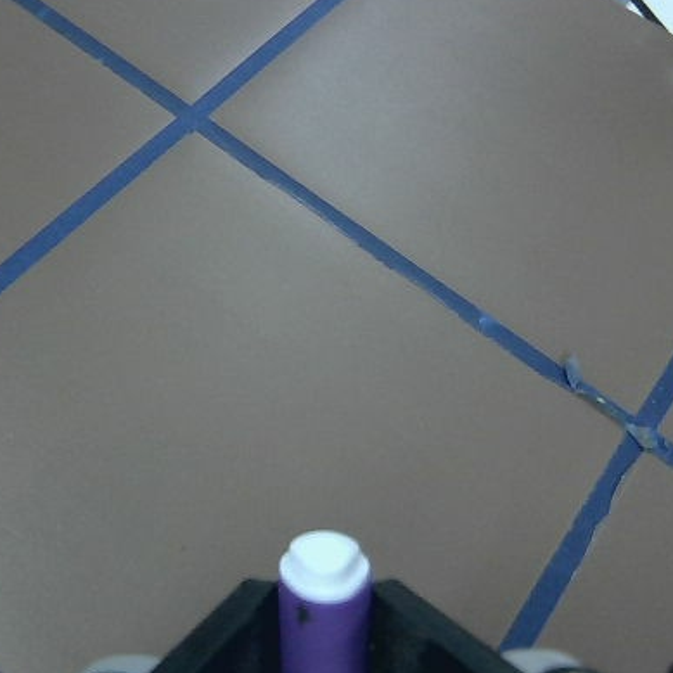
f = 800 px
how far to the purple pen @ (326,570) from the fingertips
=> 33 millimetres
